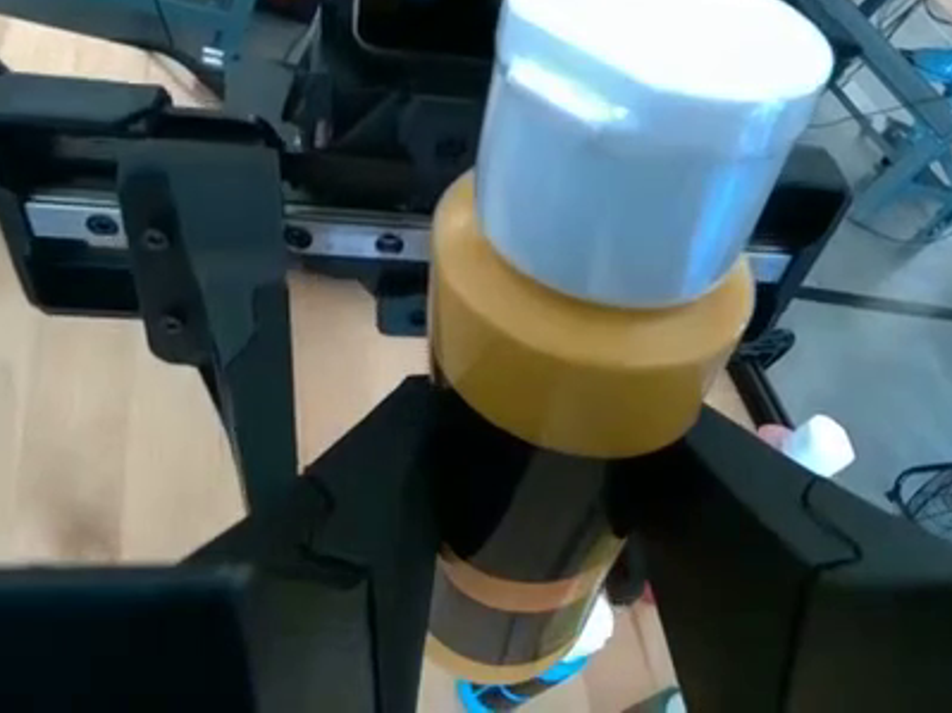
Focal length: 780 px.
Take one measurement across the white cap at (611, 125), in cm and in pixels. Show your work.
Physical size ≈ 2.5 cm
Endpoints: (490, 101), (782, 160)
Size in pixels = √((782 - 490)² + (160 - 101)²) = 298 px
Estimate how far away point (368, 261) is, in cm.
18.0
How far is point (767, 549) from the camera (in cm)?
6.5
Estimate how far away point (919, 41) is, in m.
3.543
